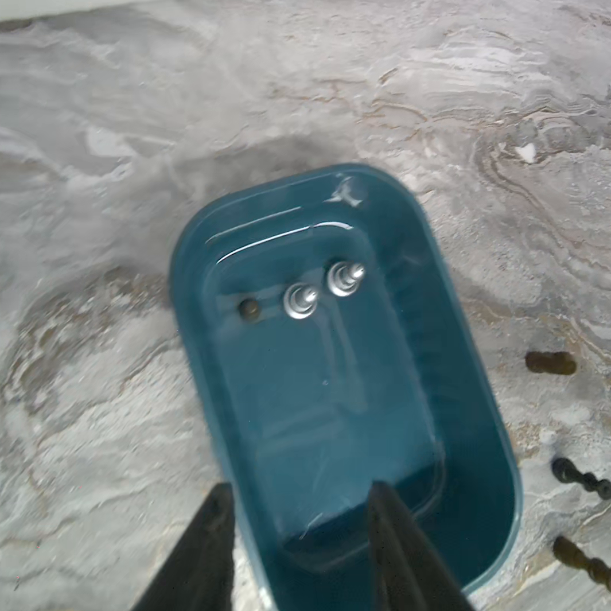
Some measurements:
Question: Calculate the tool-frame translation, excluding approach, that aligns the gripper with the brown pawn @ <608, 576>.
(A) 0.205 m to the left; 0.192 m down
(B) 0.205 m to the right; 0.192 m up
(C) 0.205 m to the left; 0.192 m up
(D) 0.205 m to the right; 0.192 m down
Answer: D

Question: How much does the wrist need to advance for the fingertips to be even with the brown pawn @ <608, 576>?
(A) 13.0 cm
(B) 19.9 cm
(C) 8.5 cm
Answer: C

